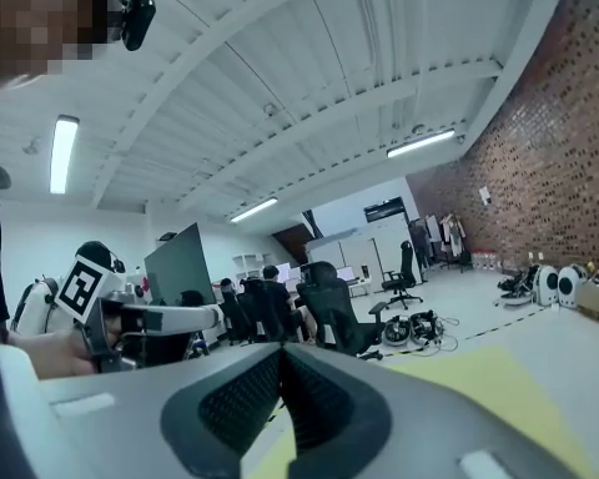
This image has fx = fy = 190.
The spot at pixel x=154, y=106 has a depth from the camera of 115.8 cm.
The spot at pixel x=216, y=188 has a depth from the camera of 293.5 cm.
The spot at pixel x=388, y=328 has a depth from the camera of 203.4 cm.
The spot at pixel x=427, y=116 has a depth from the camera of 249.4 cm.
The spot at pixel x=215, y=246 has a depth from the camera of 384.2 cm.
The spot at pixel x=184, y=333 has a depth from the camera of 19.6 cm.
